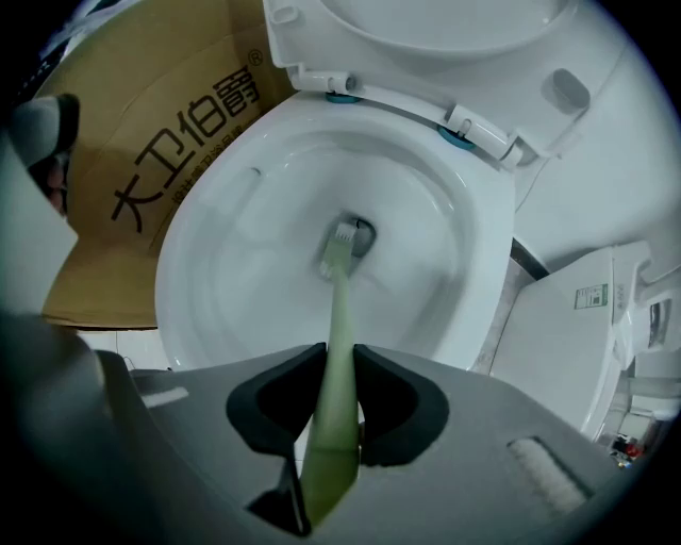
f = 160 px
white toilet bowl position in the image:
(212,256)
